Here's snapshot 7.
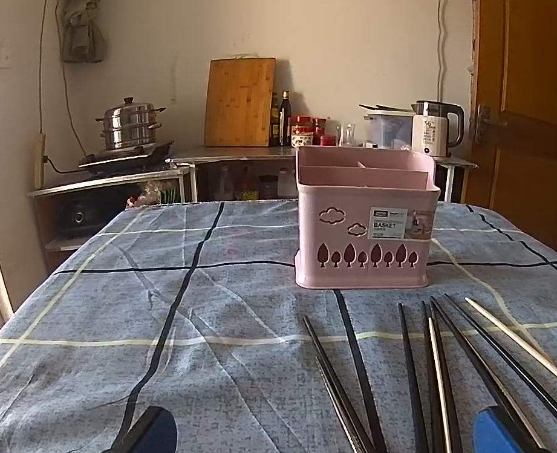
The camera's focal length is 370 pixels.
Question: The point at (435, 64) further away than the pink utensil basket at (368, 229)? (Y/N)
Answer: Y

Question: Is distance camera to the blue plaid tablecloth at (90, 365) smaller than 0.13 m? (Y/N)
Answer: N

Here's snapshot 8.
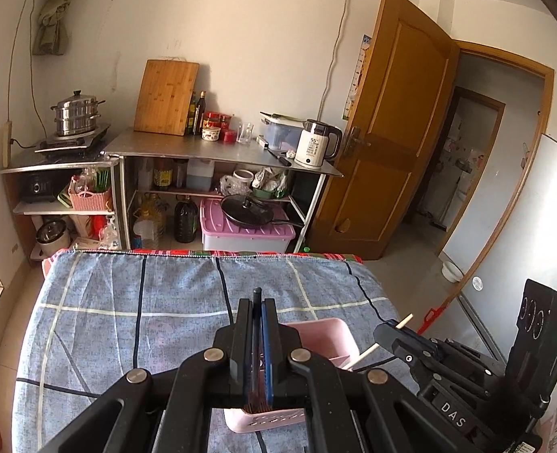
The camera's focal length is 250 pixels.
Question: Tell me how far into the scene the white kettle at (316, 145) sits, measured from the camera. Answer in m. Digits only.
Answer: 1.18

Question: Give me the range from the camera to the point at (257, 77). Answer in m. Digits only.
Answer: 1.30

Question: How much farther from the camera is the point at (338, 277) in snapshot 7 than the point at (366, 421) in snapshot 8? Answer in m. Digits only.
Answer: 0.33

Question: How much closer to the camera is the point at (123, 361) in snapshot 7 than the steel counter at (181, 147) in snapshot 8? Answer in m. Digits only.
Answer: 0.82

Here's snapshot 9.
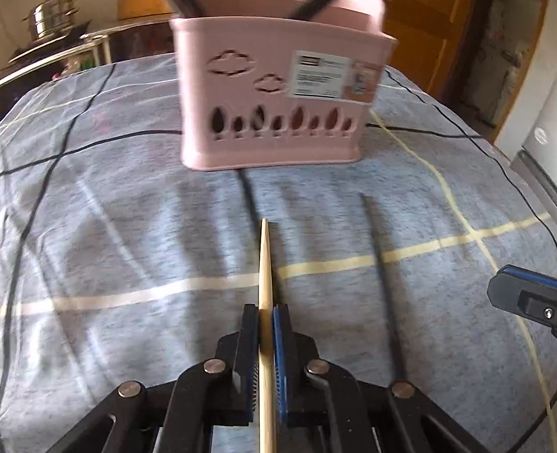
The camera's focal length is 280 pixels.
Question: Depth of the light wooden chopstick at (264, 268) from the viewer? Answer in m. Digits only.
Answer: 0.14

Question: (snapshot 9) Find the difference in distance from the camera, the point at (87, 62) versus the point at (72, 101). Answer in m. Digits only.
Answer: 0.53

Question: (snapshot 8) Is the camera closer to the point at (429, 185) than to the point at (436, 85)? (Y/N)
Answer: N

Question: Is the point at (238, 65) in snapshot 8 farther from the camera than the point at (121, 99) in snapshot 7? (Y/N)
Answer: N

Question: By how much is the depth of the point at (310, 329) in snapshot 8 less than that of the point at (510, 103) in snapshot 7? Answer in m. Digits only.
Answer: 1.07

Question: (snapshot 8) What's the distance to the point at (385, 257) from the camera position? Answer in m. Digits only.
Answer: 2.17

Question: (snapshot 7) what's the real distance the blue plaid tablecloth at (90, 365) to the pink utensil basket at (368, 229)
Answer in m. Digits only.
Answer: 0.29

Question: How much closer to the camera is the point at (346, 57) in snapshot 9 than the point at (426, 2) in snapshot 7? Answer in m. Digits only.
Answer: 1.41

